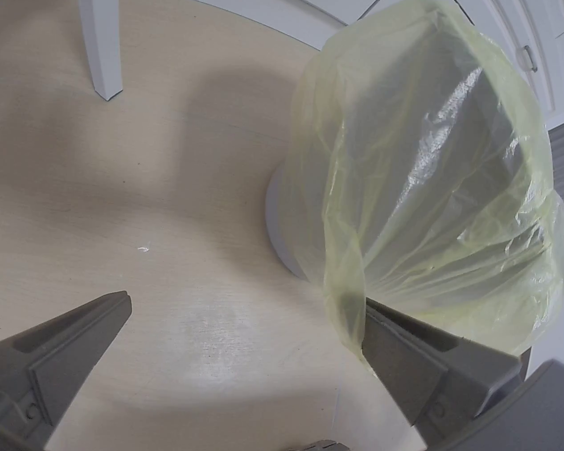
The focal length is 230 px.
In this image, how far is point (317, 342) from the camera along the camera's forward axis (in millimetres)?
293

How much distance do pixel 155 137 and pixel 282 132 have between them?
173 millimetres

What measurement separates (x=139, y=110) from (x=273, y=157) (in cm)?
17.9

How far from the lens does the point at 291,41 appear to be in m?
0.367

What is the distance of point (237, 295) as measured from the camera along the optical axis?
24.6 cm

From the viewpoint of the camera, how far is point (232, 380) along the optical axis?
9.07 inches

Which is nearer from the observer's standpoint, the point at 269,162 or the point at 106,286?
the point at 106,286

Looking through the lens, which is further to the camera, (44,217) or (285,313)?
(285,313)

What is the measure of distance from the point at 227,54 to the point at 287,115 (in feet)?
0.446

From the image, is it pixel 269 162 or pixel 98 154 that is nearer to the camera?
pixel 98 154

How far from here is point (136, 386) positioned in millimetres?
178

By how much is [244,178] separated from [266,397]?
26.3cm

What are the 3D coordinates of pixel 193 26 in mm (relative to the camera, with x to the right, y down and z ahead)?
(-127, -309, 258)

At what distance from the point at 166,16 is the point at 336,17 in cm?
30.4

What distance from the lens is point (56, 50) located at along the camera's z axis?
0.480ft

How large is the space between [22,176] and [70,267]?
108 mm

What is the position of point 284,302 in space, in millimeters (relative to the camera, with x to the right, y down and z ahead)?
(4, 92, 275)

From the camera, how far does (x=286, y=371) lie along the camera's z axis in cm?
26.5

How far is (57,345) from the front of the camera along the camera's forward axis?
0.137ft

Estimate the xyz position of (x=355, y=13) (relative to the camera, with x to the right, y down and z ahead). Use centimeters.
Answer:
(15.4, -36.9, 30.9)

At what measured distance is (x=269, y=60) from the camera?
1.069 ft
